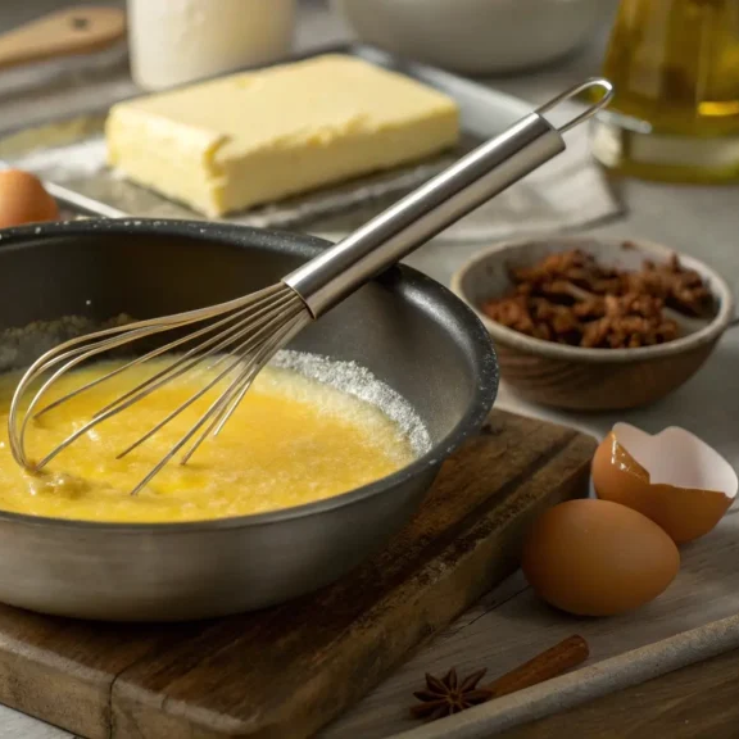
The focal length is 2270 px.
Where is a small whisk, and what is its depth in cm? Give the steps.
Pixel: (286, 299)
Edge pixels: (13, 457), (607, 99)
Size in the image = sqrt((607 - 13)^2 + (457 - 99)^2) = 694 px
Actual size: about 27.4 cm
Depth = focal length * actual size / size in the image = 2270 * 27.4 / 694 = 89.6 cm
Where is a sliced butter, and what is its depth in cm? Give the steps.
Pixel: (276, 134)
Edge pixels: (108, 154), (454, 109)
Size in the image = sqrt((454 - 108)^2 + (154 - 109)^2) = 349 px
Actual size: about 19.3 cm
Depth = focal length * actual size / size in the image = 2270 * 19.3 / 349 = 125.5 cm
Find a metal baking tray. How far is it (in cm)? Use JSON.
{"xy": [312, 209], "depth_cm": 122.9}
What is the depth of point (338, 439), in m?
0.928
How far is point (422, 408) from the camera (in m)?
0.931
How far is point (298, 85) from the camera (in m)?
1.289
